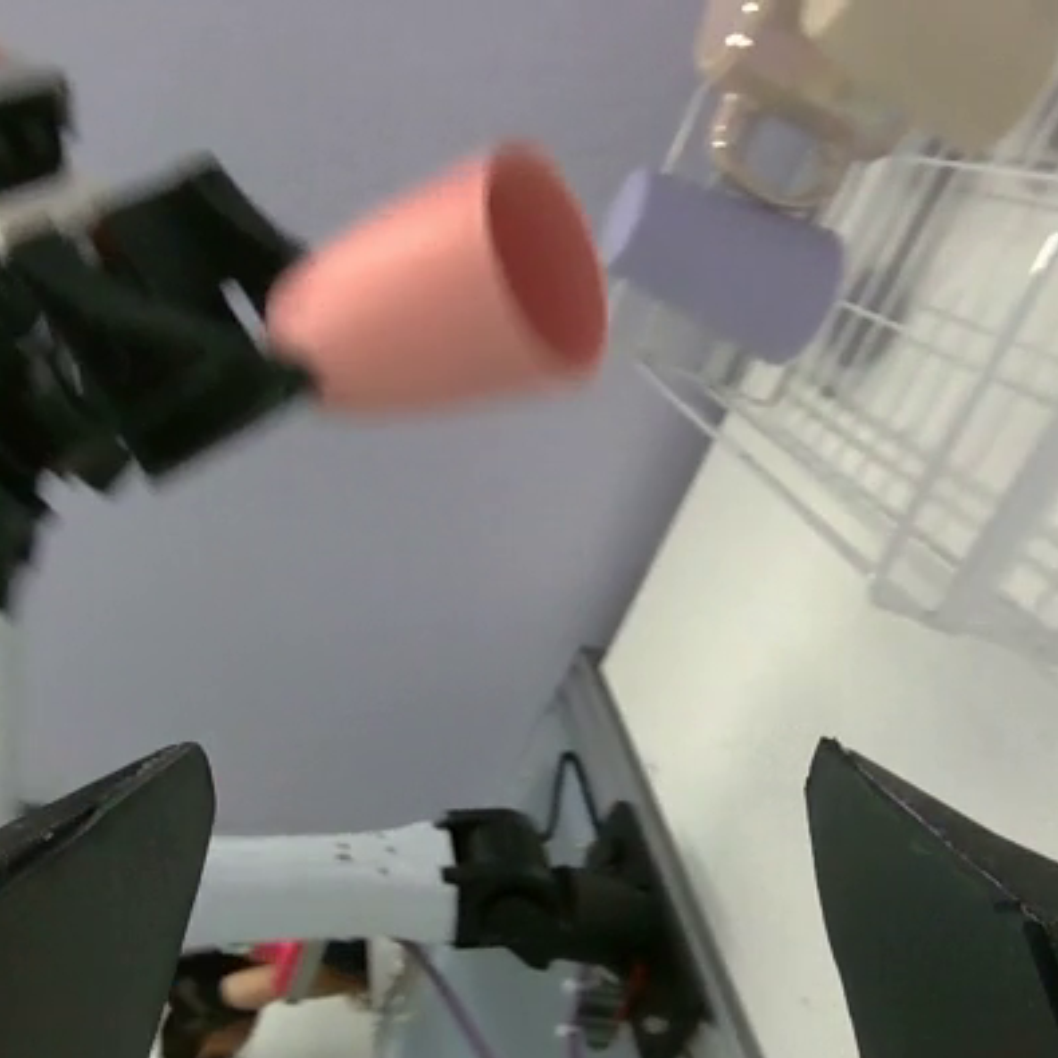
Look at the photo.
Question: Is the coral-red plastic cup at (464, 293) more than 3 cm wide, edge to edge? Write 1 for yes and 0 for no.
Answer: 1

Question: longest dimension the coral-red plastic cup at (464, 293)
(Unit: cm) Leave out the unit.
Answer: 10.3

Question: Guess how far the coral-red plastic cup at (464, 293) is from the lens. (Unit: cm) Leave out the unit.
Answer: 31.0

